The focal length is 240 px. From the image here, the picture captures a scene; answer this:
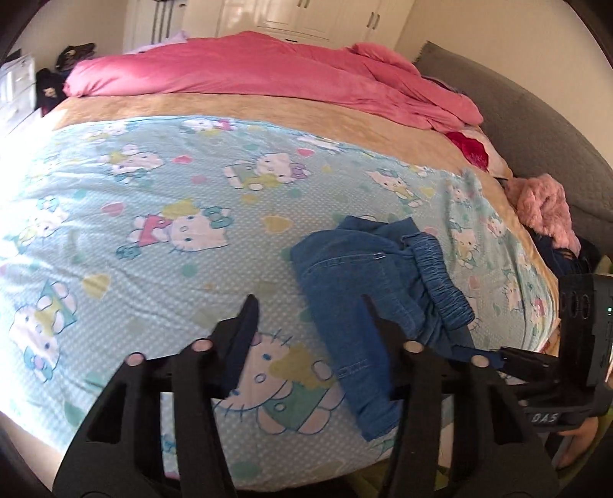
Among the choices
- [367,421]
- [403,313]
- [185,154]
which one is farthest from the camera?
[185,154]

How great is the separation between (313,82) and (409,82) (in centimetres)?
56.6

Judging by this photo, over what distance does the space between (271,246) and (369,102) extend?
0.77 meters

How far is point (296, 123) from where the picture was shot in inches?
19.17

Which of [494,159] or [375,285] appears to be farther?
[494,159]

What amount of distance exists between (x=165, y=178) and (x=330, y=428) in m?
0.36

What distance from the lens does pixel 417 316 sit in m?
0.18

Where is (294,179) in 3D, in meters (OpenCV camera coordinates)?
(-0.019, -0.098, 0.348)

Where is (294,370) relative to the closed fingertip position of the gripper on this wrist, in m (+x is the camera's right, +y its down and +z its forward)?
(-0.010, 0.073, 0.051)

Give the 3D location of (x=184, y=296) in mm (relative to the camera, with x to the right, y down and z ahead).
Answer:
(-114, 48, 196)

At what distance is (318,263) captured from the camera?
0.687 ft

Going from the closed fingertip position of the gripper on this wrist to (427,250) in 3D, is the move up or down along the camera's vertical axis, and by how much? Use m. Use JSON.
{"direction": "up", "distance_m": 0.029}

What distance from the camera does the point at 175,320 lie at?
0.586ft

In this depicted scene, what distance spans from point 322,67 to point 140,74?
23.28 inches

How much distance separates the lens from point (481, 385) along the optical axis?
0.167ft

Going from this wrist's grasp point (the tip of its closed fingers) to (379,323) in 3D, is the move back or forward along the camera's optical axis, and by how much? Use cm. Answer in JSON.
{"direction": "back", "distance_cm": 3.7}

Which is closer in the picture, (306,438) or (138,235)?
(306,438)

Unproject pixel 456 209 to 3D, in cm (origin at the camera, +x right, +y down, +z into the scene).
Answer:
(33.2, -7.8, 44.3)

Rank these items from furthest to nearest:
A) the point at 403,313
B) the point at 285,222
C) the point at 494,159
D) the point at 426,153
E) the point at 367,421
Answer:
the point at 494,159 → the point at 426,153 → the point at 285,222 → the point at 403,313 → the point at 367,421

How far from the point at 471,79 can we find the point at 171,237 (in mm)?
1932

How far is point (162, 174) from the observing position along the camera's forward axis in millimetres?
284

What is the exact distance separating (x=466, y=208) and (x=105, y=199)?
2.265 ft

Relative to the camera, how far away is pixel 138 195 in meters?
0.25

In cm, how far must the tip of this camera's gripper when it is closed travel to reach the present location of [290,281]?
10.9

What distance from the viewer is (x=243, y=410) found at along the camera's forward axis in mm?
149

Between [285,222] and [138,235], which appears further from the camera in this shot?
[285,222]

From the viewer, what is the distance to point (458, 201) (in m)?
0.47
